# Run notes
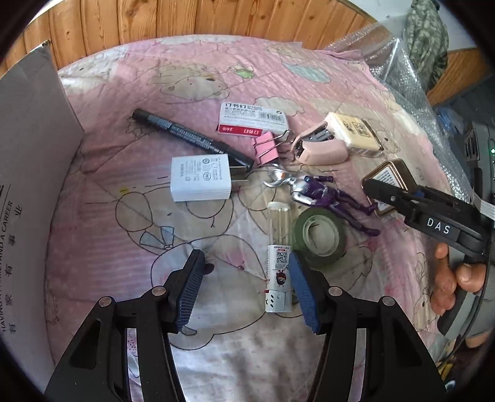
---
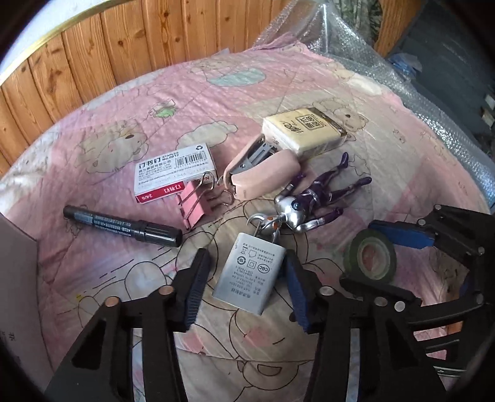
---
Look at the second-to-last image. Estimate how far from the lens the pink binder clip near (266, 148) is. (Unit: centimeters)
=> Approx. 16.3 centimetres
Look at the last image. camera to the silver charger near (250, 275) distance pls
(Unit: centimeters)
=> Approx. 10.2 centimetres
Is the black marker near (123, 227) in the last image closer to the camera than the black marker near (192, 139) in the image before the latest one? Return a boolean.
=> True
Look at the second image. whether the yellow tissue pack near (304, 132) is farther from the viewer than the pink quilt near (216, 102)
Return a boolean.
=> False
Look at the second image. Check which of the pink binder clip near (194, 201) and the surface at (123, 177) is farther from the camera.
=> The surface at (123, 177)
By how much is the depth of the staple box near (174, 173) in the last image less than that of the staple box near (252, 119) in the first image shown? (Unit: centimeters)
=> 2.7 centimetres
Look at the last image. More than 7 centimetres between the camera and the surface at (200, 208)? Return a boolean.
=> True
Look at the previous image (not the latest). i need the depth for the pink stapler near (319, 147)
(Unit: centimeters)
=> Approx. 16.5 centimetres
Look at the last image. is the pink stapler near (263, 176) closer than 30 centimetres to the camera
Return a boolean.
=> True
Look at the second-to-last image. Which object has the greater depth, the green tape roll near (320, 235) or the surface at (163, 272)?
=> The green tape roll near (320, 235)
